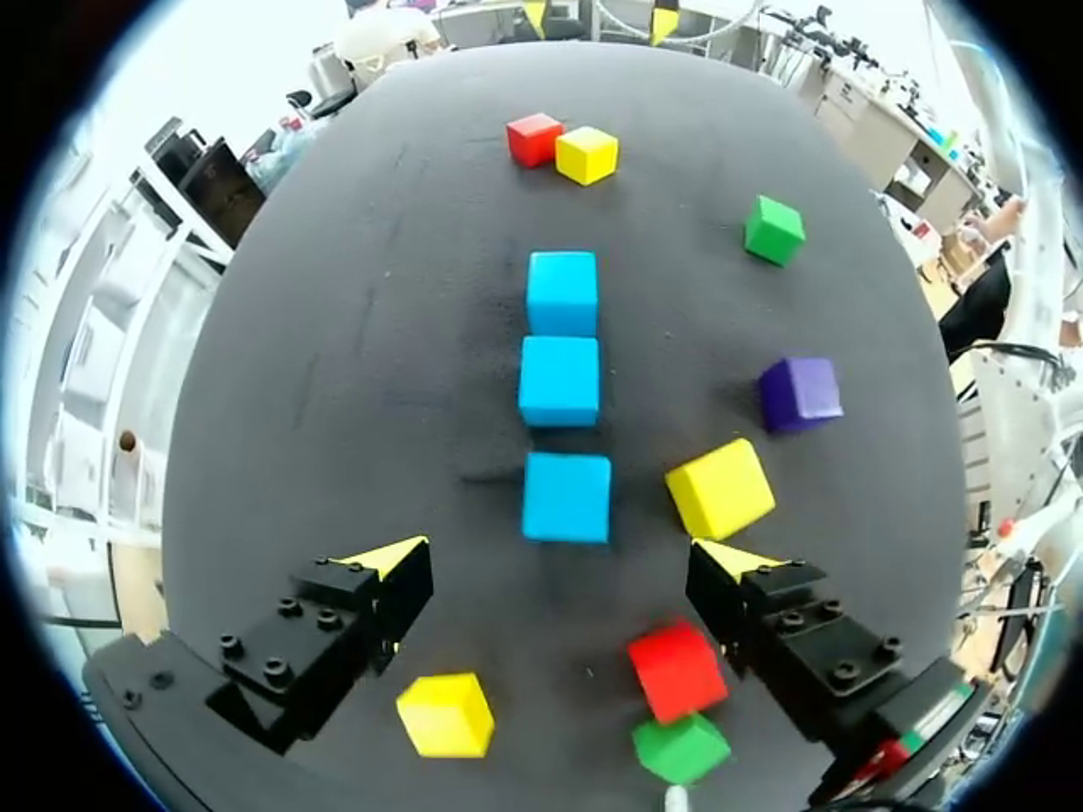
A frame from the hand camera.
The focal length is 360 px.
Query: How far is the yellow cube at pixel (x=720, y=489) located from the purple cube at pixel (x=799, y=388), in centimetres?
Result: 6.3cm.
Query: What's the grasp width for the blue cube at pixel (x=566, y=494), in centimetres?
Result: 2.9cm.
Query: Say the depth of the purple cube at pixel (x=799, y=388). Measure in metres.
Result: 0.133m.
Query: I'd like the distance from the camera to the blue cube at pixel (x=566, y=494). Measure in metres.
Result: 0.124m.
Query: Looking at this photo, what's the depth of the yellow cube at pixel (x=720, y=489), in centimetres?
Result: 12.3cm.
